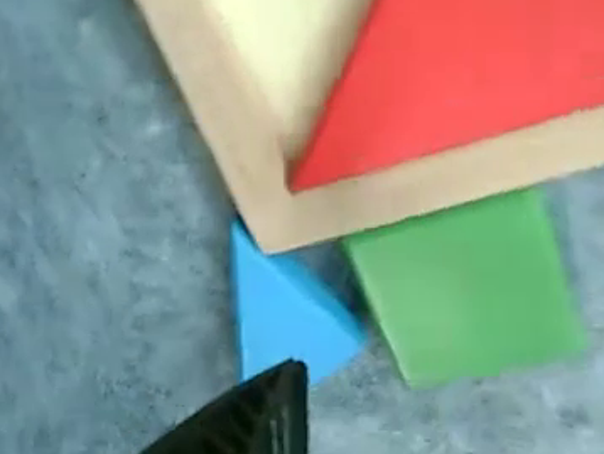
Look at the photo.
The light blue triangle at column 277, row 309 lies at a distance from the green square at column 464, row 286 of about 3.6 cm.
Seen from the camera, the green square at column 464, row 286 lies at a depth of 13.5 cm.
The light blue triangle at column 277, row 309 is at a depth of 14.5 cm.
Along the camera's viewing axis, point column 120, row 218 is 15.1 cm out.
